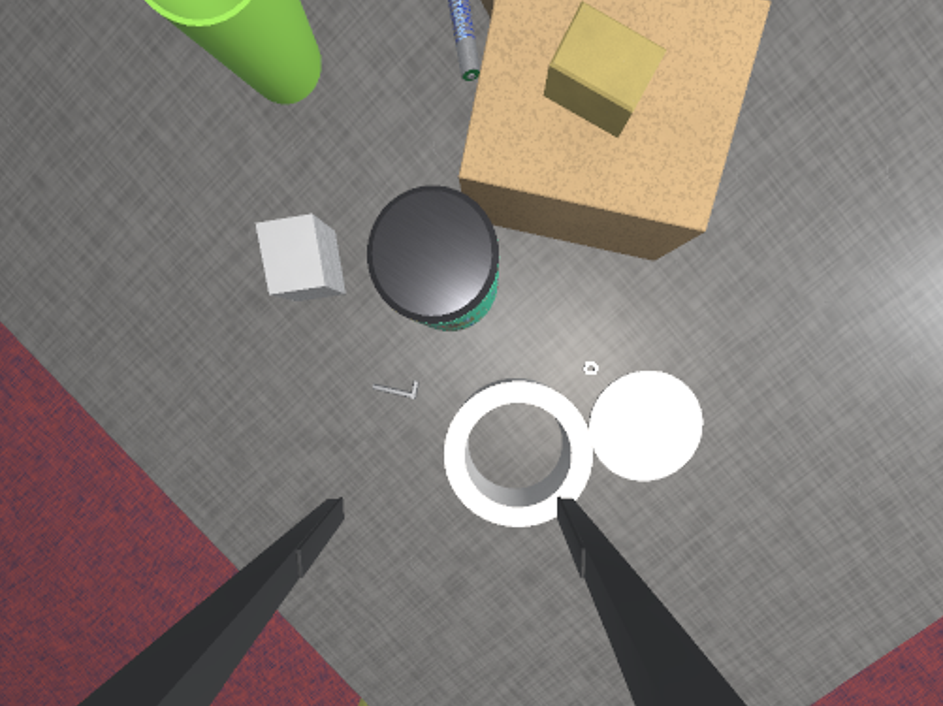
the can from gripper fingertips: 16.4 cm
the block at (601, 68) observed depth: 23.4 cm
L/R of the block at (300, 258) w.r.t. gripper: left
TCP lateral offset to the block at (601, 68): 6.8 cm right
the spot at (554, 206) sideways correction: 5.3 cm right
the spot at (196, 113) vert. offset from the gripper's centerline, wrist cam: 21.3 cm up
